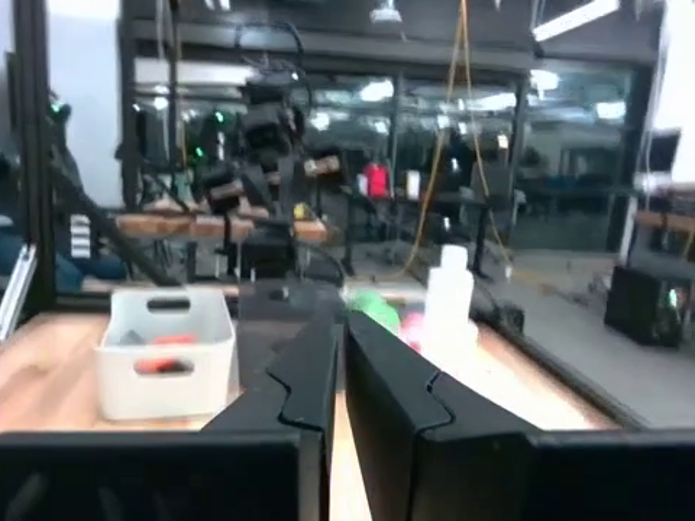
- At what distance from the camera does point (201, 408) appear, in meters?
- about 0.469 m
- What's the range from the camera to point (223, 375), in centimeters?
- about 47.6 cm
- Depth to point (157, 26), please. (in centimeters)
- about 315.7 cm
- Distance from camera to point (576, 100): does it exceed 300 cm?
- yes
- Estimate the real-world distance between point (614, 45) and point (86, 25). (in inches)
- about 164.7 in
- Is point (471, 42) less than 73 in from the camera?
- no
